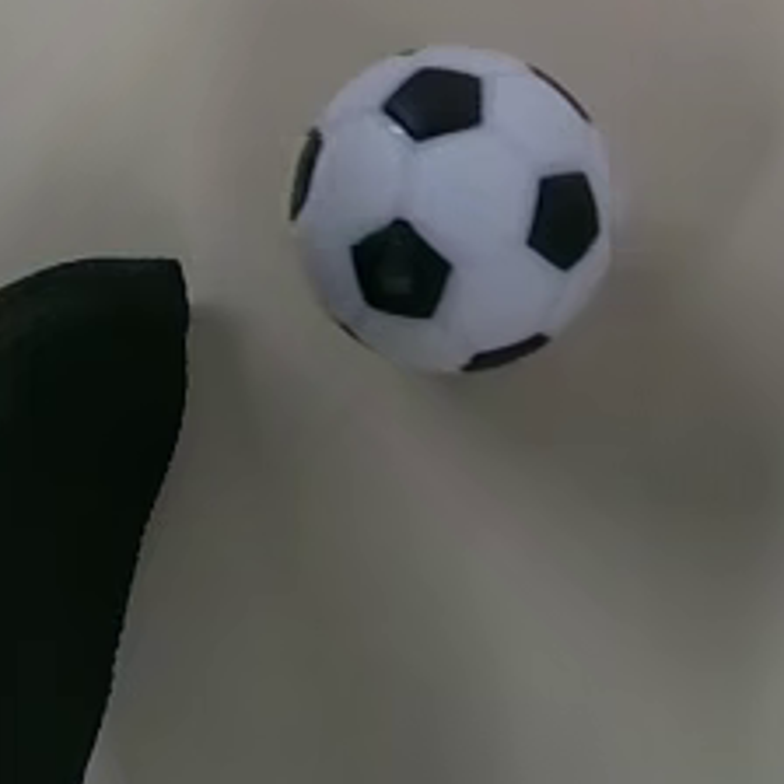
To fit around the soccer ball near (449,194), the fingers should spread 2.0 centimeters.
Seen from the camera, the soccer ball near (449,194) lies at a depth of 8.2 centimeters.
